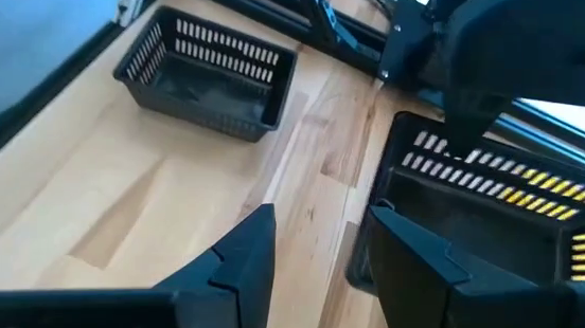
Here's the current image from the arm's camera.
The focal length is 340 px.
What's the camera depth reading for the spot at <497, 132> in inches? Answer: I'd say 19.4 inches.
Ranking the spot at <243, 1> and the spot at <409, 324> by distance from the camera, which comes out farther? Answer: Farther: the spot at <243, 1>
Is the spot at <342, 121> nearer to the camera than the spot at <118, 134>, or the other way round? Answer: I'd say the spot at <118, 134>.
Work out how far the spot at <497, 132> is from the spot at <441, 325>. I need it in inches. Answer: About 20.1 inches.
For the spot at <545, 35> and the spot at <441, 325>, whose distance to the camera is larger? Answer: Probably the spot at <545, 35>.
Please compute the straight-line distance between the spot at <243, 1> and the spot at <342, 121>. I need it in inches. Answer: Straight line: 8.5 inches.
